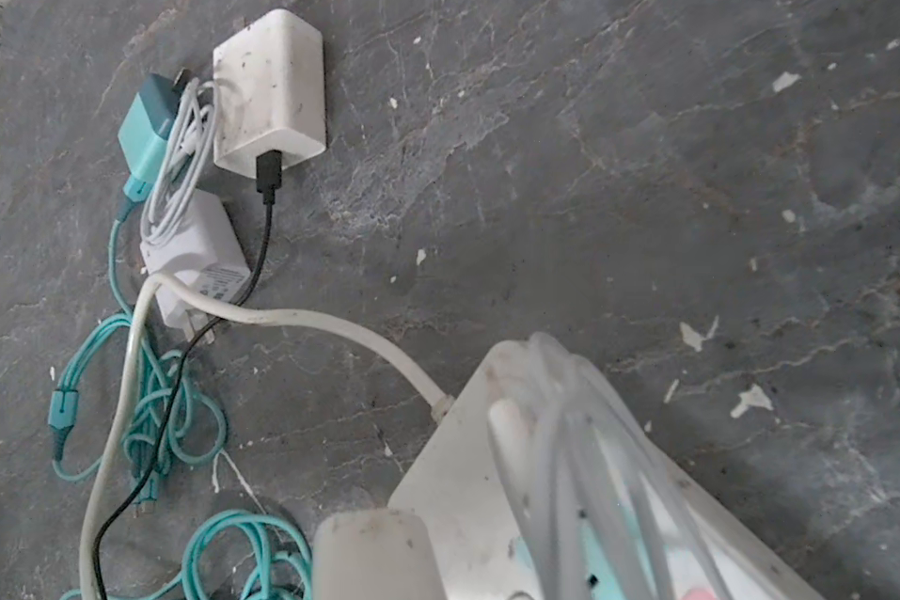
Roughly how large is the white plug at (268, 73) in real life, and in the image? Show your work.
Real size ≈ 6.1 cm
Opposite edges: (267, 13), (270, 150)
Size in the image = √((270 − 267)² + (150 − 13)²) = 137 px
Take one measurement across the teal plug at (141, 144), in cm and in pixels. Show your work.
Real size ≈ 6.9 cm
Opposite edges: (127, 196), (160, 76)
Size in the image = √((160 − 127)² + (196 − 76)²) = 124 px
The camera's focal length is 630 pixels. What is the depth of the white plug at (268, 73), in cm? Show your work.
Distance = focal length × real size ÷ size in the image = 630 × 6.1 ÷ 137 = 28.1 cm
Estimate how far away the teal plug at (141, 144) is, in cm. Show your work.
Distance = focal length × real size ÷ size in the image = 630 × 6.9 ÷ 124 = 35.1 cm
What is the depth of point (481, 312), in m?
0.246
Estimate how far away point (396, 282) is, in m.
0.273
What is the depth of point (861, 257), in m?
0.174
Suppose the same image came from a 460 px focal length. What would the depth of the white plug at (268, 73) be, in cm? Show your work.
Distance = focal length × real size ÷ size in the image = 460 × 6.1 ÷ 137 = 20.5 cm
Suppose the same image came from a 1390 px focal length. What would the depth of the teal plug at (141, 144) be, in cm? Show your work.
Distance = focal length × real size ÷ size in the image = 1390 × 6.9 ÷ 124 = 77.3 cm
